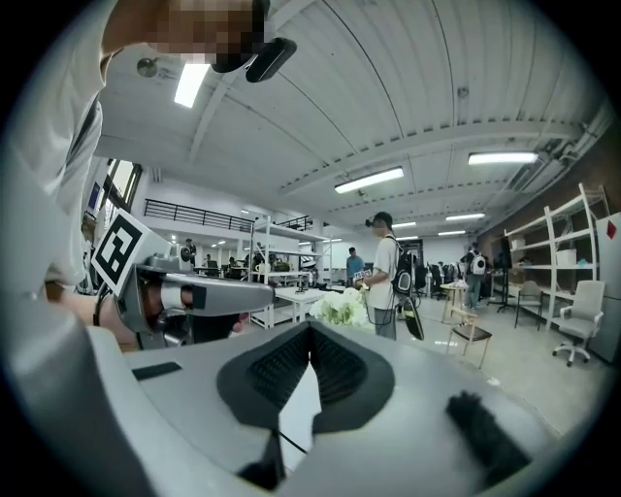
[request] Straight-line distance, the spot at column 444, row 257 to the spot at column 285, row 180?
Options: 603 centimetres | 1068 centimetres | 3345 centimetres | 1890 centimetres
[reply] 603 centimetres
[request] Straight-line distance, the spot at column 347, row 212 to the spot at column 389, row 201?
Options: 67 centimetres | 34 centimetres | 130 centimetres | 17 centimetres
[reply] 130 centimetres
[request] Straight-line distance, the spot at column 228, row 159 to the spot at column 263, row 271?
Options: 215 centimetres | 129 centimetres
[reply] 215 centimetres
